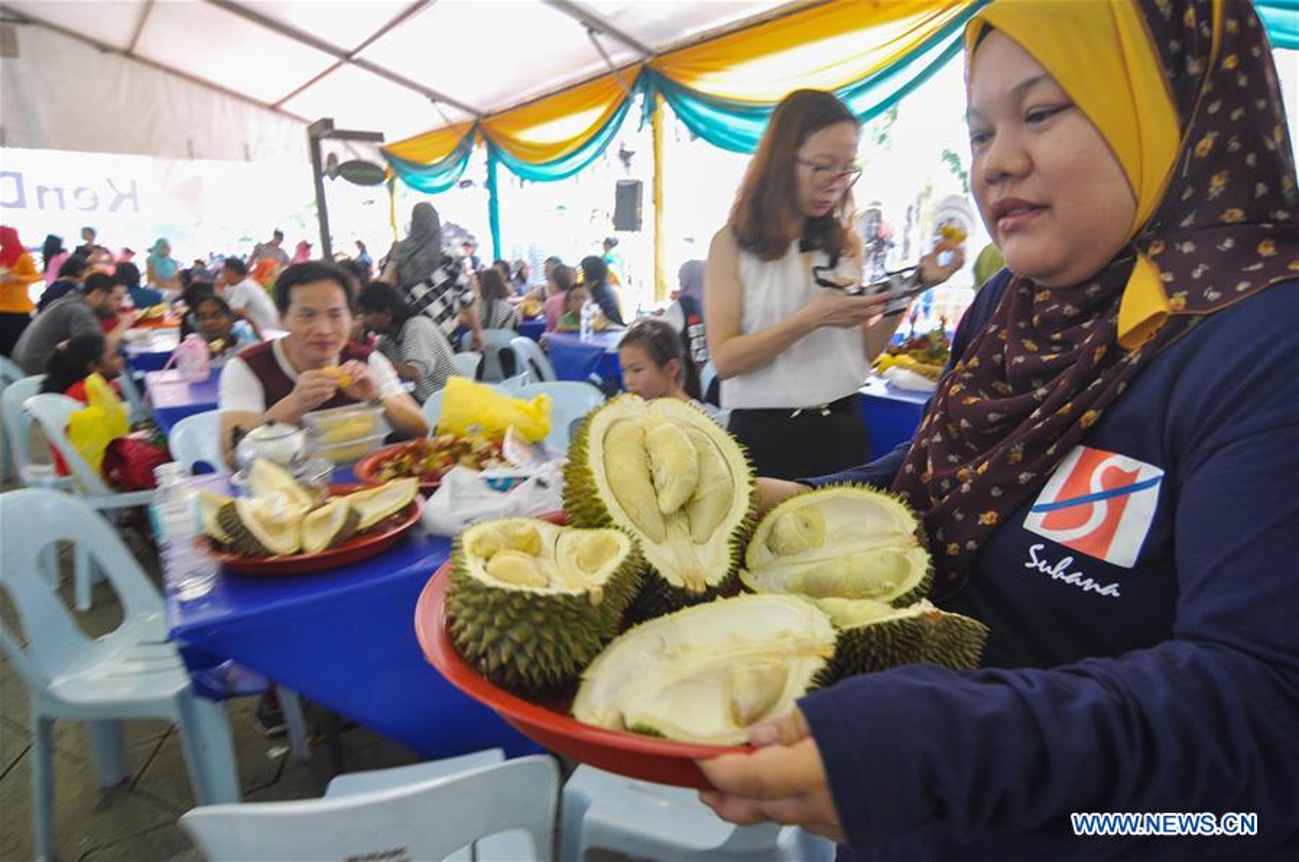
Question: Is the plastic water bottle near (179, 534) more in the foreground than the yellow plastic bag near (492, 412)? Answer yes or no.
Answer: Yes.

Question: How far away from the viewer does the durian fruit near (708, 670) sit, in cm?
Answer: 68.2 centimetres.

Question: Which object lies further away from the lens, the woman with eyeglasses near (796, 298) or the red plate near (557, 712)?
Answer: The woman with eyeglasses.

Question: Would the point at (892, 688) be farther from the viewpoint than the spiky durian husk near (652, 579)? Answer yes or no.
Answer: No.

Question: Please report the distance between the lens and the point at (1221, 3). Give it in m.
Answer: 0.693 metres.

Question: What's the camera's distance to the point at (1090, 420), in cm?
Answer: 71.8 centimetres.

